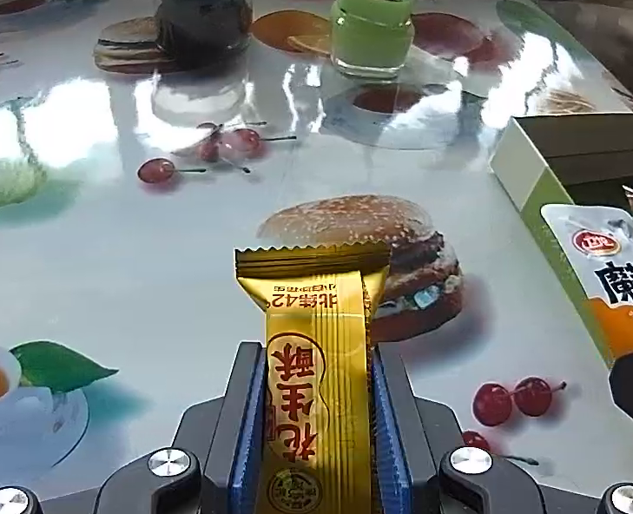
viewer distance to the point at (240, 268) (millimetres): 127
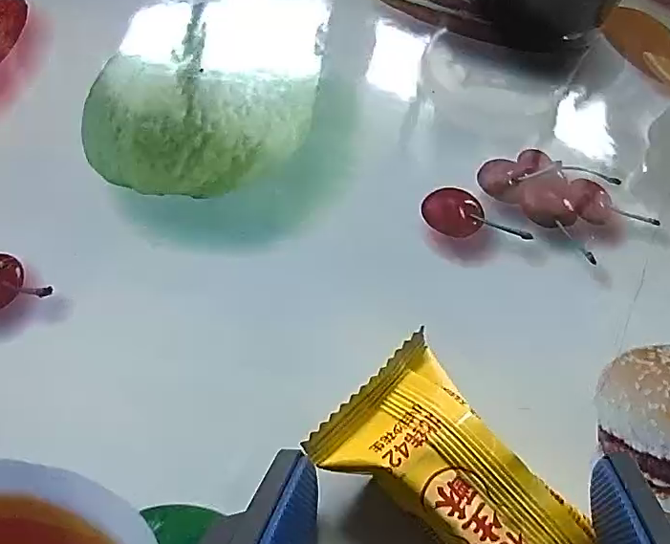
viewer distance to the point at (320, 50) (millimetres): 196
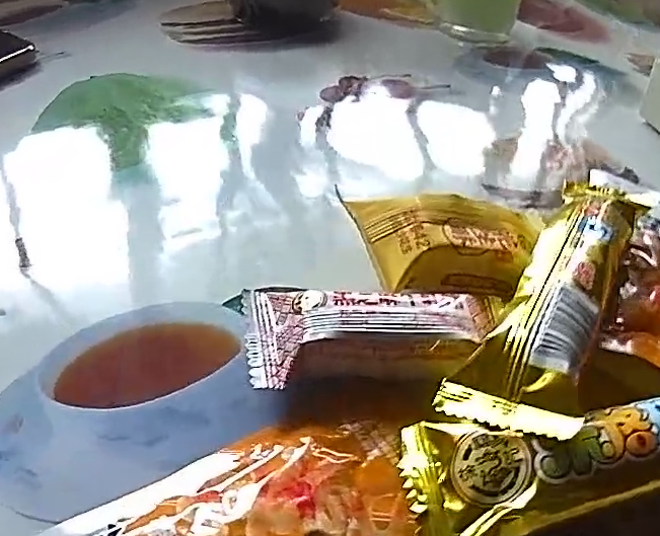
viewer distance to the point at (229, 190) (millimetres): 222
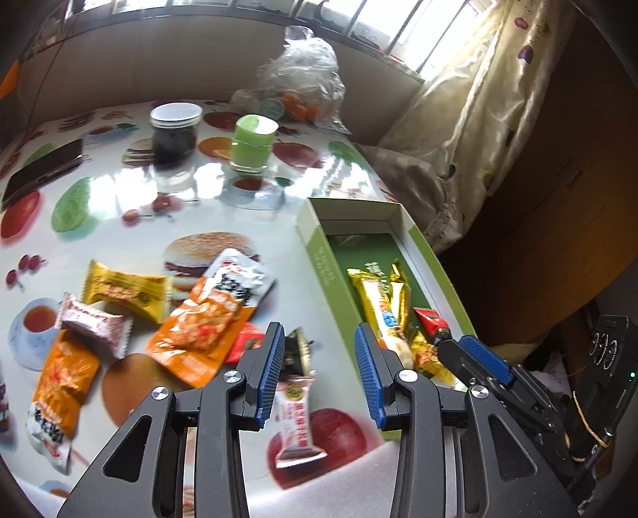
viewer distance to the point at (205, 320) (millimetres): 169
